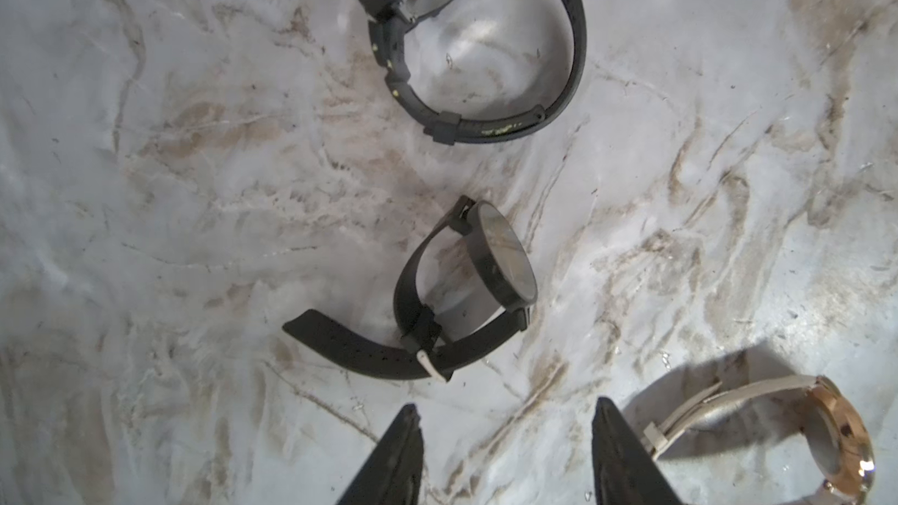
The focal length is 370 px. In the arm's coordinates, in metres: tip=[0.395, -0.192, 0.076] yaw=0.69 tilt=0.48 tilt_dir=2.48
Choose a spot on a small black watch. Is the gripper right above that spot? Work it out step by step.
Small black watch: pixel (469, 286)
Going straight down, the gripper lands at: (516, 339)
Error right in the image ≈ -0.020 m
Error up in the image ≈ 0.020 m
Image right, in the arm's axes = (cos(yaw), sin(yaw)) = (cos(0.69), sin(0.69)) = (0.771, 0.637)
Image up, in the arm's axes = (-sin(yaw), cos(yaw)) = (-0.637, 0.771)
Move = error right × image right + error up × image up = -0.020 × (0.771, 0.637) + 0.020 × (-0.637, 0.771) = (-0.028, 0.003) m
Goal = tip + move = (0.395, -0.192) + (-0.028, 0.003) = (0.367, -0.189) m
Length of the move = √((-0.028)² + 0.003²) = 0.028 m
Lined up (within 0.02 m)? 0.028 ≥ 0.02, so no
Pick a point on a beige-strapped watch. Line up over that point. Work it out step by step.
Beige-strapped watch: pixel (777, 445)
Going straight down, the gripper lands at: (516, 339)
Error right in the image ≈ 0.102 m
Error up in the image ≈ -0.036 m
Image right, in the arm's axes = (cos(yaw), sin(yaw)) = (cos(0.69), sin(0.69)) = (0.771, 0.637)
Image up, in the arm's axes = (-sin(yaw), cos(yaw)) = (-0.637, 0.771)
Move = error right × image right + error up × image up = 0.102 × (0.771, 0.637) + (-0.036) × (-0.637, 0.771) = (0.102, 0.037) m
Goal = tip + move = (0.395, -0.192) + (0.102, 0.037) = (0.497, -0.155) m
Length of the move = √(0.102² + 0.037²) = 0.109 m
Already lined up (within 0.02 m)? 0.109 ≥ 0.02, so no
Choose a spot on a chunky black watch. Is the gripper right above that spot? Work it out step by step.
Chunky black watch: pixel (469, 18)
Going straight down, the gripper lands at: (516, 339)
Error right in the image ≈ -0.019 m
Error up in the image ≈ 0.126 m
Image right, in the arm's axes = (cos(yaw), sin(yaw)) = (cos(0.69), sin(0.69)) = (0.771, 0.637)
Image up, in the arm's axes = (-sin(yaw), cos(yaw)) = (-0.637, 0.771)
Move = error right × image right + error up × image up = -0.019 × (0.771, 0.637) + 0.126 × (-0.637, 0.771) = (-0.095, 0.085) m
Goal = tip + move = (0.395, -0.192) + (-0.095, 0.085) = (0.300, -0.107) m
Length of the move = √((-0.095)² + 0.085²) = 0.127 m
Lined up (within 0.02 m)? 0.127 ≥ 0.02, so no
